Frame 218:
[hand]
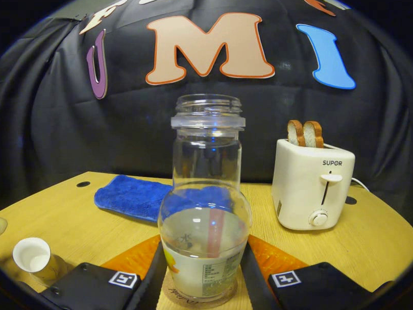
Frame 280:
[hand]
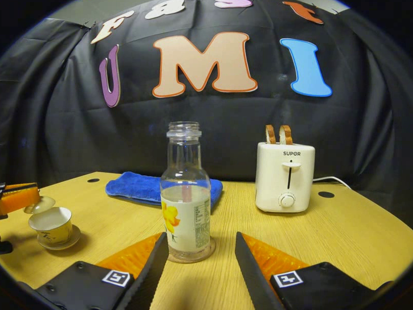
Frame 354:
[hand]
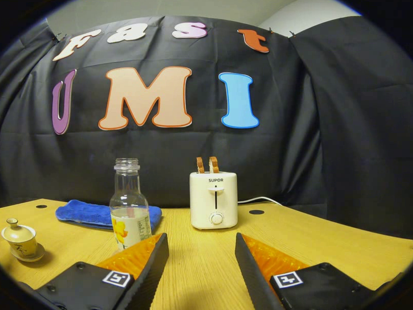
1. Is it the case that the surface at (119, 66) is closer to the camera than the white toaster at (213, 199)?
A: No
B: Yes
A
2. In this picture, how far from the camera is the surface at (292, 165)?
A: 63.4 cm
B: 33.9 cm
A
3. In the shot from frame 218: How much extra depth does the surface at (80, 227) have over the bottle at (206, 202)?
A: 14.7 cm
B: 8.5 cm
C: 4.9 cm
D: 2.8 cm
A
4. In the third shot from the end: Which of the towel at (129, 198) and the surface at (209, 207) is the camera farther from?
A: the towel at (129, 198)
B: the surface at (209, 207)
A
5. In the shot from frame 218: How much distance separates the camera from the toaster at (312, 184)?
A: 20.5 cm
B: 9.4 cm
A
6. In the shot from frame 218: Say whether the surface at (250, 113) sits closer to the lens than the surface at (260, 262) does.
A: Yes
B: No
B
